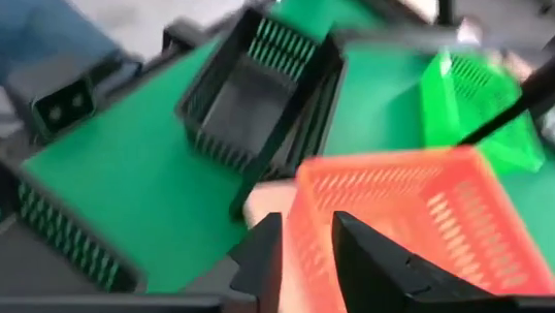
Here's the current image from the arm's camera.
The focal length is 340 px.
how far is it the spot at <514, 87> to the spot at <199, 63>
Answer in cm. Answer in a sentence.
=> A straight line from the spot at <514, 87> to the spot at <199, 63> would be 37.9 centimetres long.
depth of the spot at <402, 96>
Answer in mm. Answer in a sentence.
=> Measured from the camera, the spot at <402, 96> is 415 millimetres away.
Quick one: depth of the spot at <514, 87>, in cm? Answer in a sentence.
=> Along the camera's viewing axis, the spot at <514, 87> is 41.9 centimetres out.
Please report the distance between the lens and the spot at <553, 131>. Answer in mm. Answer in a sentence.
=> From the lens, the spot at <553, 131> is about 466 millimetres away.
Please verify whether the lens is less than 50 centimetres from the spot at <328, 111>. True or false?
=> true
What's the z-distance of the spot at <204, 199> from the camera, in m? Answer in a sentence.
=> From where the picture was taken, the spot at <204, 199> is about 0.260 metres away.
